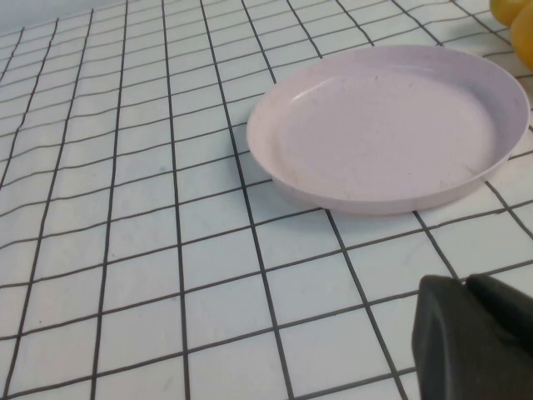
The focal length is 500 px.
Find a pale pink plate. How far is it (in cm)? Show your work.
Location: (396, 128)
Endpoints: (247, 130), (525, 130)
Size in the image = 525 - 247 = 278 px
Physical size: about 18.1 cm
Distance from the camera = focal length * physical size / size in the image = 500 * 18.1 / 278 = 32.6 cm
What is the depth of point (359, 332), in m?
0.253
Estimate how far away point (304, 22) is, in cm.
53.1
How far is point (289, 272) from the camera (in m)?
0.289
